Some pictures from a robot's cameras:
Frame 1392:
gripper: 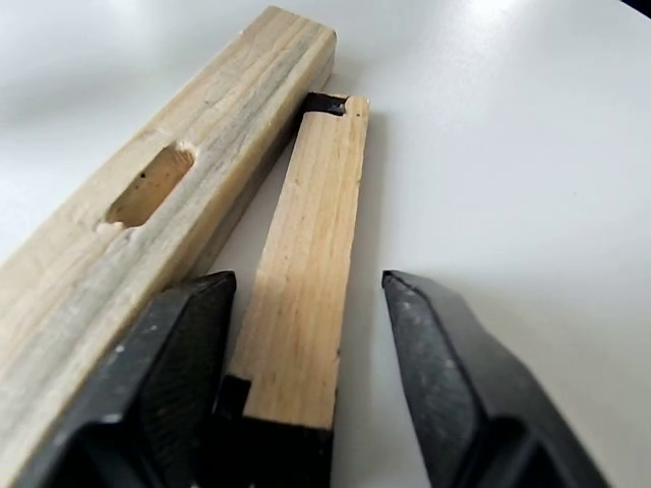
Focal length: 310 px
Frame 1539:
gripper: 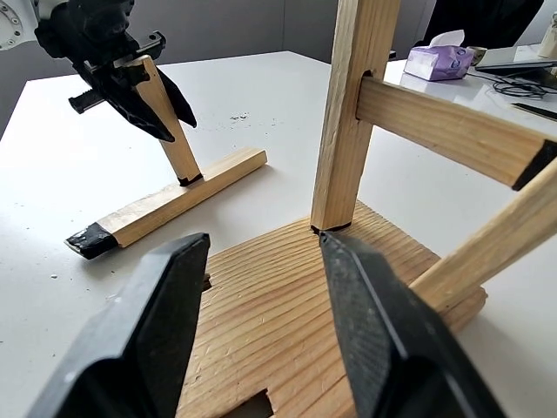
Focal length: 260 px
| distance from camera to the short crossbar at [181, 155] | 28.6 centimeters |
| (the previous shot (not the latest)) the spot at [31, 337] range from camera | 7.0 centimeters |
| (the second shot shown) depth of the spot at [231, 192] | 31.0 centimeters |
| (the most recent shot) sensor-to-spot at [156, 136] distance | 26.4 centimeters |
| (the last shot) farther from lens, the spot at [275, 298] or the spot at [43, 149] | The spot at [43, 149] |
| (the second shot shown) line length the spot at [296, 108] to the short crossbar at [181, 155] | 30.0 centimeters |
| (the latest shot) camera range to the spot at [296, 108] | 50.6 centimeters |
